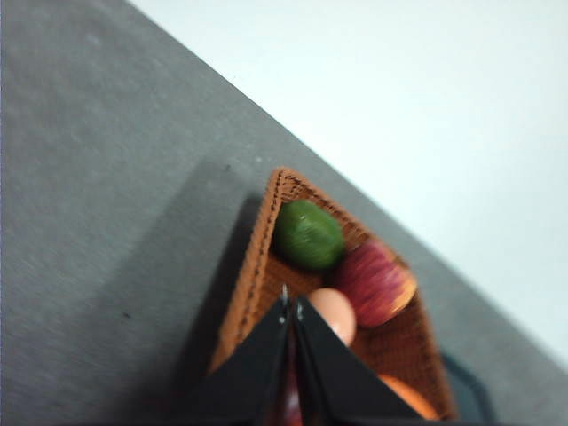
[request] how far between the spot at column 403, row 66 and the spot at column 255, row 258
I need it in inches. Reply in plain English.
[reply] A string stretched from the spot at column 403, row 66 to the spot at column 255, row 258 would measure 21.1 inches.
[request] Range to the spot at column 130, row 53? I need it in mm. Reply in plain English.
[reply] The depth of the spot at column 130, row 53 is 513 millimetres.
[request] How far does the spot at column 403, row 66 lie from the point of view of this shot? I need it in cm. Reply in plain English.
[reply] The spot at column 403, row 66 sits 67.2 centimetres from the camera.
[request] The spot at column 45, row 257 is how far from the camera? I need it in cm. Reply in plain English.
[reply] From the viewpoint of this photo, the spot at column 45, row 257 is 23.7 centimetres away.
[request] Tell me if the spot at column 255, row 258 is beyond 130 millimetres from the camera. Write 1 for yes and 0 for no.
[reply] 1
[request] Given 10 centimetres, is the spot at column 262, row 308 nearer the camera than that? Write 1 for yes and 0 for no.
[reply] 0
